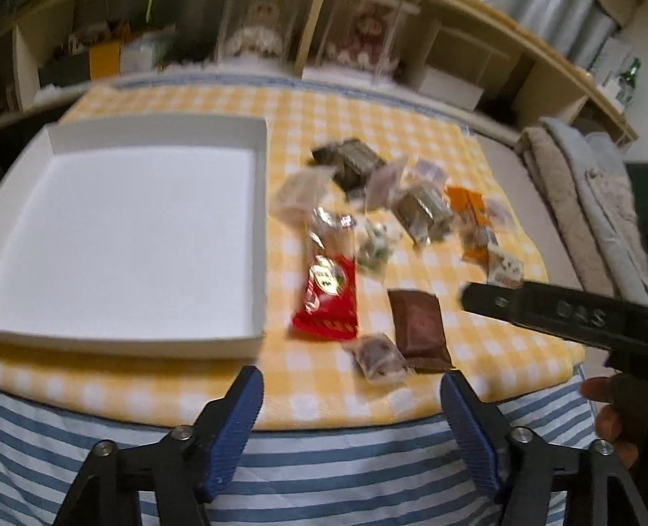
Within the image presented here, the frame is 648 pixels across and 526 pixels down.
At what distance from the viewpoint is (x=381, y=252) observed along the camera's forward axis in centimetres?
30.0

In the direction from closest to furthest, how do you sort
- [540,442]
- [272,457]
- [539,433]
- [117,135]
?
[540,442] → [272,457] → [539,433] → [117,135]

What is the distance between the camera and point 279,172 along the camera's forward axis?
35.4 cm

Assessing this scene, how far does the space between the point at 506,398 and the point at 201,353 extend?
0.278 meters

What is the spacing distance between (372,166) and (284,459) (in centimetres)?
32.0

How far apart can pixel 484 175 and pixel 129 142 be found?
563 mm

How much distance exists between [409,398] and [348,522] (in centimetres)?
11.3

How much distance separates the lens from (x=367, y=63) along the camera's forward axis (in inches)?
21.85

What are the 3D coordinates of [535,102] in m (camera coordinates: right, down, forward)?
(0.619, -0.515, 0.663)

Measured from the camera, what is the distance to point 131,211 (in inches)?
10.46

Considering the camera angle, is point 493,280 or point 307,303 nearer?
point 307,303

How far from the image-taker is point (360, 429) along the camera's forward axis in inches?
8.12

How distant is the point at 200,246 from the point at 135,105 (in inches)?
13.13

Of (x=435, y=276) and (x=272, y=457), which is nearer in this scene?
(x=272, y=457)

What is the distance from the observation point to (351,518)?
0.159 metres

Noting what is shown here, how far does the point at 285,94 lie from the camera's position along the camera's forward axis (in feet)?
1.495

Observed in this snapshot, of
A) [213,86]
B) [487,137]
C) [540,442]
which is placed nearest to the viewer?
[540,442]

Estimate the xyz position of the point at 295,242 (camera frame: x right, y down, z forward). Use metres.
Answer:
(-0.029, -0.020, 0.301)

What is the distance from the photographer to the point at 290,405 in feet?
0.654

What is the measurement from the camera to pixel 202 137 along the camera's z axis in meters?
0.335

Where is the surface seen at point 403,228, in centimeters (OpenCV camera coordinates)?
(9.4, -4.2, 35.6)

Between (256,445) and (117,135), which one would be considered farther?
(117,135)

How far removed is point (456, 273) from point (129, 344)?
33.1cm
